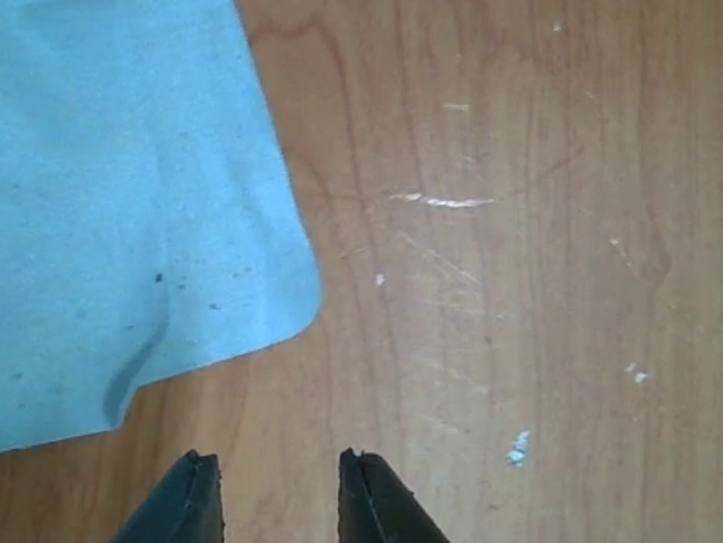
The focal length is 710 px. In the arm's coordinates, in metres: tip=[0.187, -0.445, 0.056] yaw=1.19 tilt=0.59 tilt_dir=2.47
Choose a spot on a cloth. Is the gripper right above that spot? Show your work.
Cloth: at (89, 230)
Spot straight below the gripper: (237, 447)
Gap right in the image ≈ -0.029 m
Gap up in the image ≈ 0.042 m
Image right, in the arm's axes = (cos(yaw), sin(yaw)) = (cos(1.19), sin(1.19)) = (0.372, 0.928)
Image up, in the arm's axes = (-sin(yaw), cos(yaw)) = (-0.928, 0.372)
Move = gap right × image right + gap up × image up = -0.029 × (0.372, 0.928) + 0.042 × (-0.928, 0.372) = (-0.050, -0.011) m
New position = tip + move = (0.187, -0.445) + (-0.050, -0.011) = (0.137, -0.456) m
Distance to move = √((-0.050)² + (-0.011)²) = 0.051 m
Lined up (within 0.02 m)? 0.051 ≥ 0.02, so no
